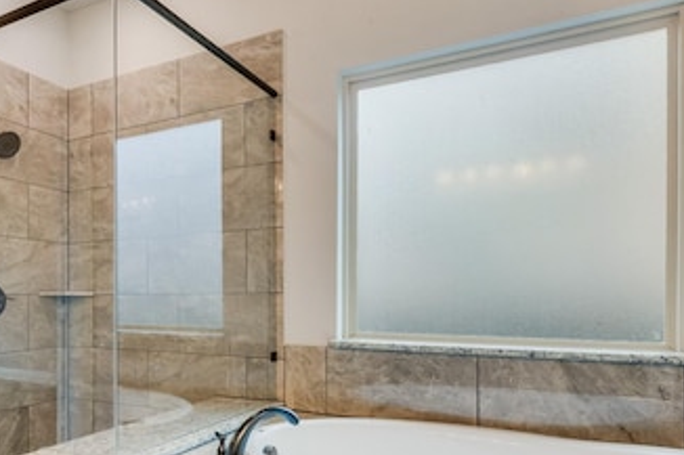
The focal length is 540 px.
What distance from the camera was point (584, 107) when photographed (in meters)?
2.21

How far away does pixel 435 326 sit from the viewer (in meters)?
2.24

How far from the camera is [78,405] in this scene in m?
2.28

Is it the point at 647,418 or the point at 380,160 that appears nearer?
the point at 647,418

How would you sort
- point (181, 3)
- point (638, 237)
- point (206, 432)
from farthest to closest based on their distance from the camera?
point (181, 3) > point (638, 237) > point (206, 432)

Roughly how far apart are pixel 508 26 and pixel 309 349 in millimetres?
1430

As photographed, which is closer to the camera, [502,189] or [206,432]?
[206,432]

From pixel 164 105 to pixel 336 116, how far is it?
76 cm

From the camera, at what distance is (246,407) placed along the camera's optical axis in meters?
2.15

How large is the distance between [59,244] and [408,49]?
1.81 meters

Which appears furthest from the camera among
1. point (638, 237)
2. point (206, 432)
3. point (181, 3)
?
point (181, 3)

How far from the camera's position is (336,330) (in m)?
2.26

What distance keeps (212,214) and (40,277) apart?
93 centimetres

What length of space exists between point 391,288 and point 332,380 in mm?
461

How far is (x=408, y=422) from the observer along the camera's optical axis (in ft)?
6.36

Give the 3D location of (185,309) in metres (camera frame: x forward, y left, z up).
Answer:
(2.30, 0.71, -0.37)

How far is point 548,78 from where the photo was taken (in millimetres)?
2263

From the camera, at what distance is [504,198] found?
7.33ft

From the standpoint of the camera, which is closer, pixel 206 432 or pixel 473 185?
pixel 206 432

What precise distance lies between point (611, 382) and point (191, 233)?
1688 mm

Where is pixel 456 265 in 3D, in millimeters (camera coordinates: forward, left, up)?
(2254, -428, -168)

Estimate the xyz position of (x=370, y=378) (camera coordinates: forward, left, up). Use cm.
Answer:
(214, -10, -61)

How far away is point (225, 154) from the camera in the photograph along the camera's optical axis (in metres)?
2.43
